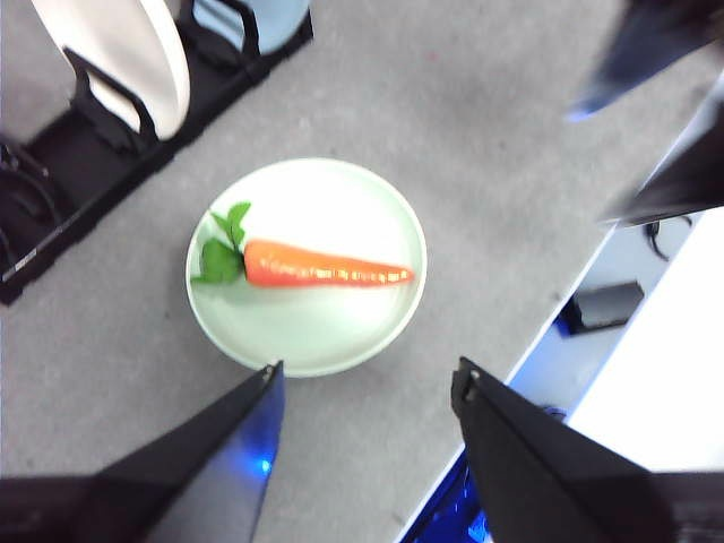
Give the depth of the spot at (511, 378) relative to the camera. 16.4 inches
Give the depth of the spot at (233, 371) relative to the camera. 16.5 inches
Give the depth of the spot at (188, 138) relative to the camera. 19.9 inches
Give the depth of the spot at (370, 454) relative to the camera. 15.5 inches
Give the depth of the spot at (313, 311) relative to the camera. 17.2 inches
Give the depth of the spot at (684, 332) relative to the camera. 16.6 inches
